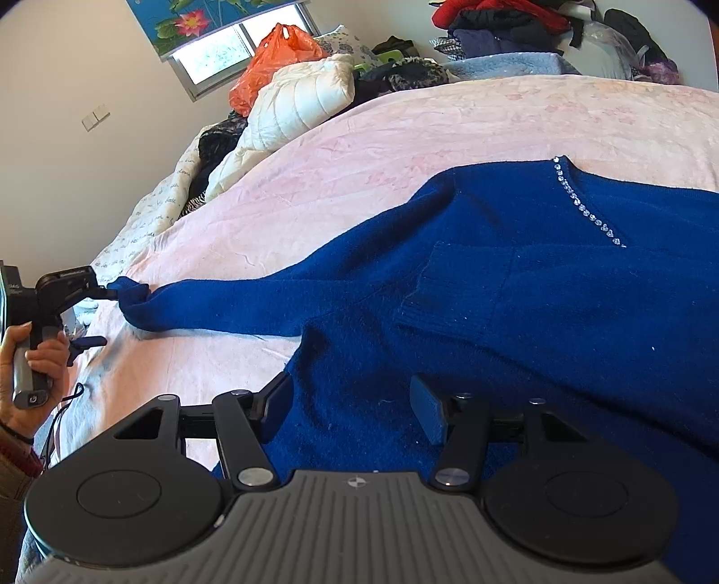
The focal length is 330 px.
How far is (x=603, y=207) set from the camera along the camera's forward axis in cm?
17.5

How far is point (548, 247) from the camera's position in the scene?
0.175m

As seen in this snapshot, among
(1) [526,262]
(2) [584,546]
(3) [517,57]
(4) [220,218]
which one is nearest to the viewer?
(2) [584,546]

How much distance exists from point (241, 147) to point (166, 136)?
1403 millimetres

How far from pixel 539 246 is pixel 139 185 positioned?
213.0 cm

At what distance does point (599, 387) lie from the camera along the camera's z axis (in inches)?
4.38

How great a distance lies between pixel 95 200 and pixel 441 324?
7.041 feet

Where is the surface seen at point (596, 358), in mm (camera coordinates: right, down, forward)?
(109, 26, 122)

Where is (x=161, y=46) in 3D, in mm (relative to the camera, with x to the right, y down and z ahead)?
(-1203, -1569, 1355)

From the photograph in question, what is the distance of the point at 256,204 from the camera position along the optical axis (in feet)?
1.489

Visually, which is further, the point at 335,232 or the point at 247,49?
the point at 247,49

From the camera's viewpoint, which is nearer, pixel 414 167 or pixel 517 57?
pixel 414 167

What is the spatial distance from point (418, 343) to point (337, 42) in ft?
7.610

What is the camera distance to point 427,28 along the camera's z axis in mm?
1859

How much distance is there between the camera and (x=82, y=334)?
63.3cm

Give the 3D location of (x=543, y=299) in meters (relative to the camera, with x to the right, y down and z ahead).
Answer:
(0.099, 0.000, 0.157)

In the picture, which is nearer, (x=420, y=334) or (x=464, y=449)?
(x=464, y=449)

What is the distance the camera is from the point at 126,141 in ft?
4.868

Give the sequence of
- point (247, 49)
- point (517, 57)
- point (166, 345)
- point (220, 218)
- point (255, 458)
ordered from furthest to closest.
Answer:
point (247, 49) > point (517, 57) > point (220, 218) > point (166, 345) > point (255, 458)

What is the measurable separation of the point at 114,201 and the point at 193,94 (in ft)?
2.708

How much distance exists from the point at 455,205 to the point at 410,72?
23.95 inches

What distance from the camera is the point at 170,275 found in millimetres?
416

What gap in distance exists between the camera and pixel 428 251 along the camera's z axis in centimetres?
21.6
